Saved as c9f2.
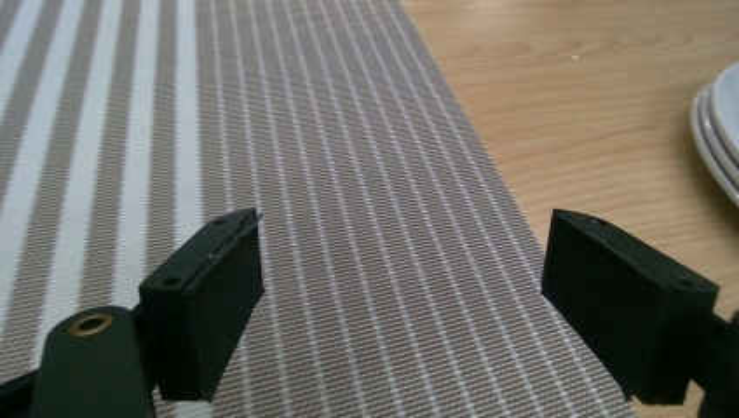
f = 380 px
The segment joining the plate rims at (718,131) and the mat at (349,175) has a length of 206 mm.
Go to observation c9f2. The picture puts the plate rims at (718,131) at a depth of 209 mm.
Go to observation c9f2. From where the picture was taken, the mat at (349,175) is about 191 mm away.
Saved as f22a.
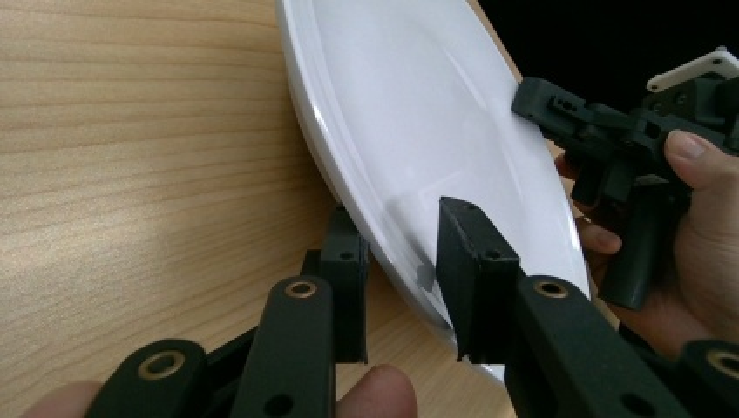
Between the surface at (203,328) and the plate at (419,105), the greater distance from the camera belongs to the plate at (419,105).
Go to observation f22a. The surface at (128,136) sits 110 mm from the camera.
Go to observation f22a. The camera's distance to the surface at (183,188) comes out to 114 mm.
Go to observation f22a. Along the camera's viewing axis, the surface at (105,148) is 104 mm out.
